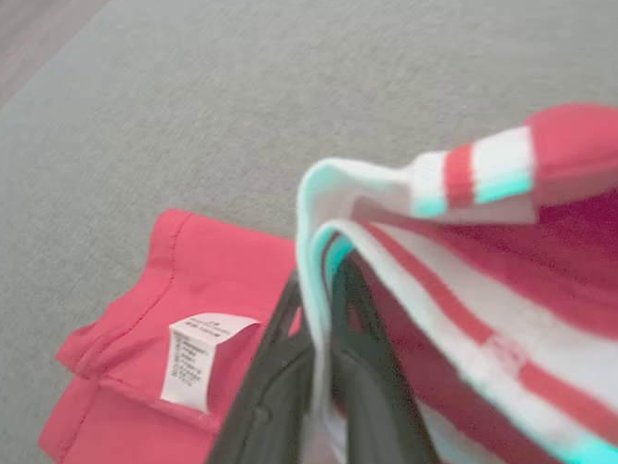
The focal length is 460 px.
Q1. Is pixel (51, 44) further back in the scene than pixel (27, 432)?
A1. Yes.

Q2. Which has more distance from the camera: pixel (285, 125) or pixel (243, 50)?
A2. Pixel (243, 50).

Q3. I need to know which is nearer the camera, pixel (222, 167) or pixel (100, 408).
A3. Pixel (100, 408).

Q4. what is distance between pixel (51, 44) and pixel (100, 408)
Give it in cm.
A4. Around 151.6 centimeters.

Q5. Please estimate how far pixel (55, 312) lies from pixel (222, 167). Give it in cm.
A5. Around 13.7 centimeters.

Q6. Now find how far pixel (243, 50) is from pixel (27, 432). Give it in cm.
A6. Around 28.9 centimeters.

